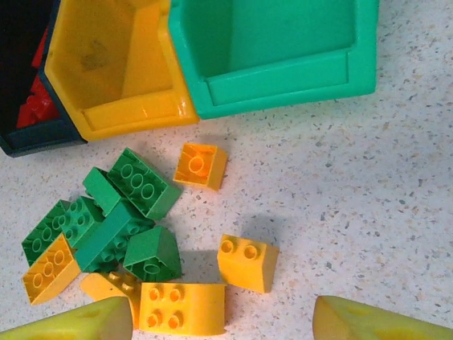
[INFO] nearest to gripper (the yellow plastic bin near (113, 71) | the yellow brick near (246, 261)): The yellow brick
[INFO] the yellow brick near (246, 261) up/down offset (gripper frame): Down: 0.050 m
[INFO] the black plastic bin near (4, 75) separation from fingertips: 0.373 m
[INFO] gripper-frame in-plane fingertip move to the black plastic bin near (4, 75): Left: 0.232 m; up: 0.040 m
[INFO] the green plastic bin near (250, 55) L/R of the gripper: Right
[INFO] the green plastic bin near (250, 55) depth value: 0.262 m
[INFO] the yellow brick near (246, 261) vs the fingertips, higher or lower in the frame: Higher
